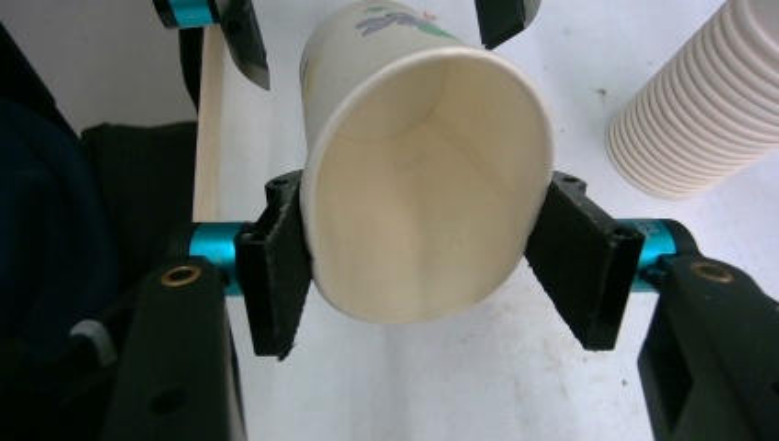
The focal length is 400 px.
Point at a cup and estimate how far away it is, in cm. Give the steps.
Location: (693, 129)
Edges: (670, 59), (766, 153)
Span in pixels = √((766 − 670)² + (153 − 59)²) = 134 px
Physical span ≈ 6.7 cm
Distance from the camera = focal length × physical span ÷ span in pixels = 400 × 6.7 ÷ 134 = 20.0 cm
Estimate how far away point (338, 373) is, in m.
0.187
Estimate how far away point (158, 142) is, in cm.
34.9
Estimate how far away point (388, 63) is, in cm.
7.1
